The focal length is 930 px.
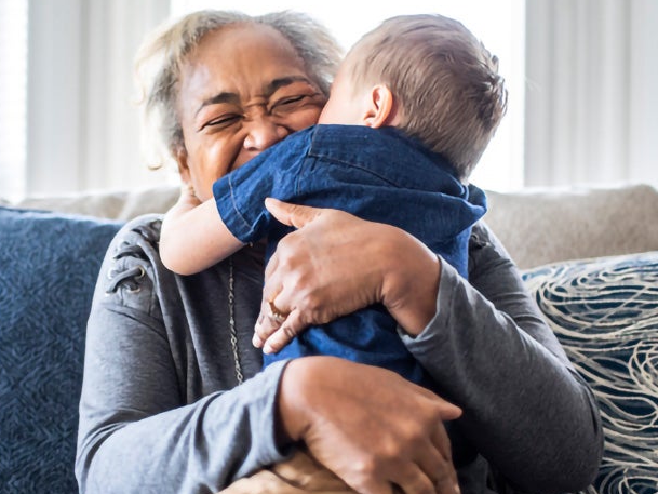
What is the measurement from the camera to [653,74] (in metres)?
2.68

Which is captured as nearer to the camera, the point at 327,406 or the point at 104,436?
the point at 327,406

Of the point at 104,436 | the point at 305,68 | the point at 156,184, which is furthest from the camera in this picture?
the point at 156,184

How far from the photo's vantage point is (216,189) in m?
1.16

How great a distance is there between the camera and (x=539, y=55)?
2727 mm

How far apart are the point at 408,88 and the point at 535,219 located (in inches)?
25.6

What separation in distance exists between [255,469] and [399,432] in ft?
0.49

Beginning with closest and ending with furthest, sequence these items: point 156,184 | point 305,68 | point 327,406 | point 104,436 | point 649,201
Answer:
1. point 327,406
2. point 104,436
3. point 305,68
4. point 649,201
5. point 156,184

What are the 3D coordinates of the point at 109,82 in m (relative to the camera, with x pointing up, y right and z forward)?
(0.50, -0.67, 2.83)

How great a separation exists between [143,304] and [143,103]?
1.36 ft

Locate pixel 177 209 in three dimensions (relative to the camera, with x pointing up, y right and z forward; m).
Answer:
(0.05, -0.22, 1.32)

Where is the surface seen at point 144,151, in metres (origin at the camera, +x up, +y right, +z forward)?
(0.16, -0.31, 1.55)

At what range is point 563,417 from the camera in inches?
43.9

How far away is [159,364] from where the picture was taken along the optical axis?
3.95 feet

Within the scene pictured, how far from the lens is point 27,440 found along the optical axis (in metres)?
1.41

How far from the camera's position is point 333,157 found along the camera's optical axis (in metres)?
1.11

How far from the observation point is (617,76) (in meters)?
2.71

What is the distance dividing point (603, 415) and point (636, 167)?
1.54m

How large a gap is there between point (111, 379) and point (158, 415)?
129 millimetres

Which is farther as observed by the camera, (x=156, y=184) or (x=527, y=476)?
(x=156, y=184)

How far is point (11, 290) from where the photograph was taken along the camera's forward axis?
1.49 metres

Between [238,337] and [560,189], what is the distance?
0.86 meters

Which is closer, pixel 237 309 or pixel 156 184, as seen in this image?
pixel 237 309
